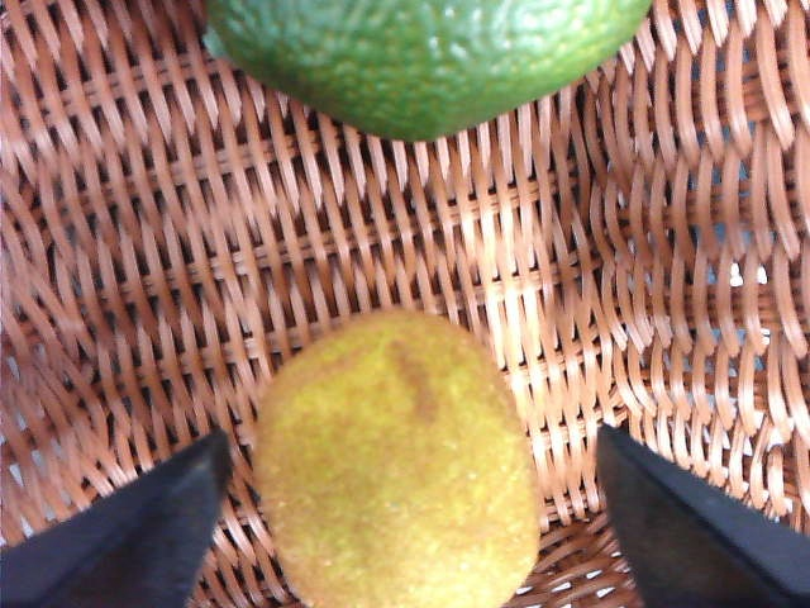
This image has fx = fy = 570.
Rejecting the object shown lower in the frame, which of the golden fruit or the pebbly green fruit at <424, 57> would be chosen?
the pebbly green fruit
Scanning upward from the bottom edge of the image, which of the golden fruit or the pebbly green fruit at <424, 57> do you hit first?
the golden fruit
